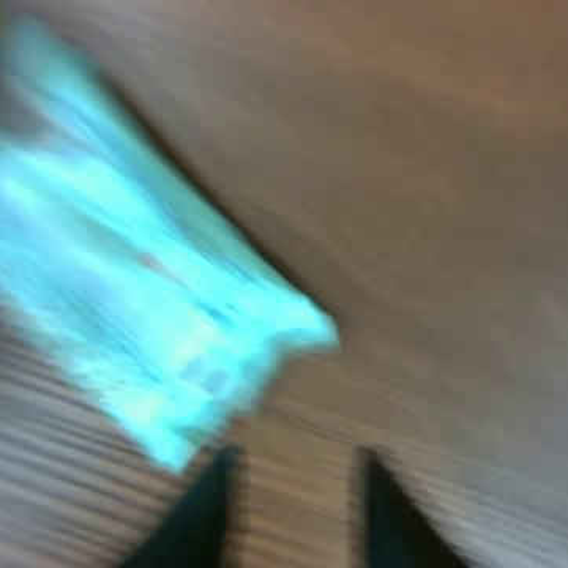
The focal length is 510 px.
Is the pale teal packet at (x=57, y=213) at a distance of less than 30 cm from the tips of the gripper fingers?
Yep

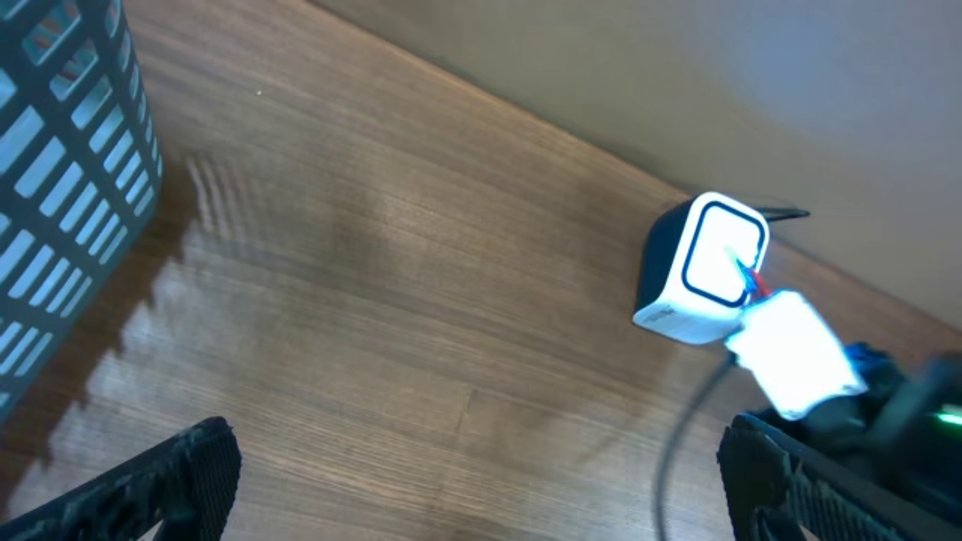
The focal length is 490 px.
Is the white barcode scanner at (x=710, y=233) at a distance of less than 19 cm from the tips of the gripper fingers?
Nope

